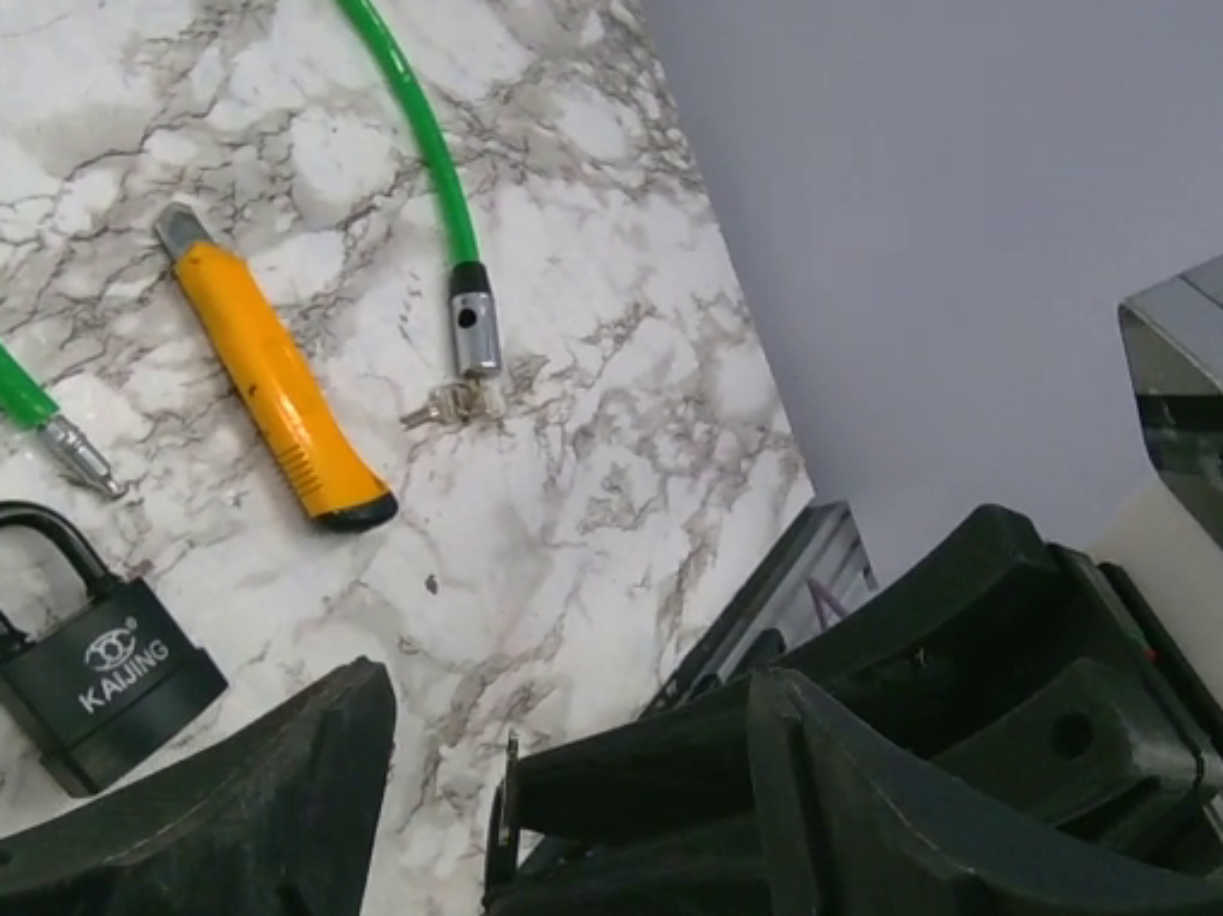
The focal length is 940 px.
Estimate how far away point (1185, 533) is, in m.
0.170
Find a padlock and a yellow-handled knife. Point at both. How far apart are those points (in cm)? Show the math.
Padlock: pixel (104, 689), depth ≈ 28.5 cm
Yellow-handled knife: pixel (344, 497), depth ≈ 37.6 cm
Offset in the image plane ≈ 8.1 cm
Depth offset = 37.6 - 28.5 = 9.1 cm
Straight-line distance = √(offset in the image plane² + depth offset²) = √(8.1² + 9.1²) = 12.2 cm
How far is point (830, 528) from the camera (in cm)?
83.4
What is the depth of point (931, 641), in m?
0.183
